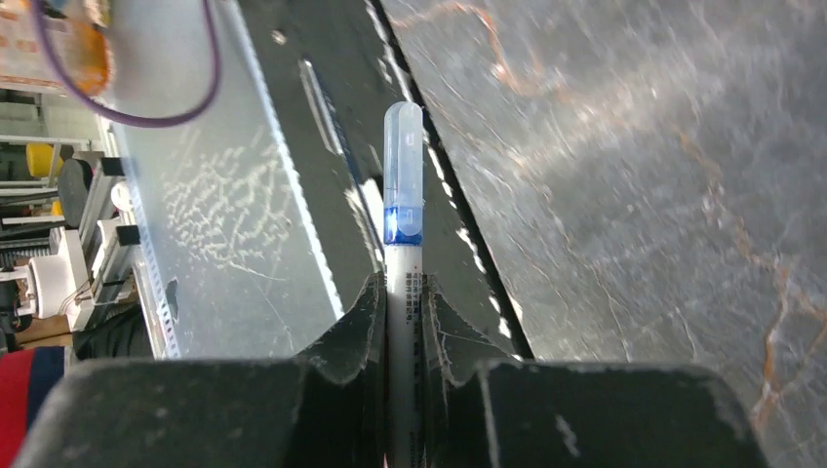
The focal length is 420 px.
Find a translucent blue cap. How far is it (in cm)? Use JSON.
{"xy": [403, 147], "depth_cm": 12.3}
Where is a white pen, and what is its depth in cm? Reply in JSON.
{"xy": [403, 253], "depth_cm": 12.0}
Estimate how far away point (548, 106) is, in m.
0.18
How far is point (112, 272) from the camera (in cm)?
63.1
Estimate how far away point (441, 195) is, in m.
0.22
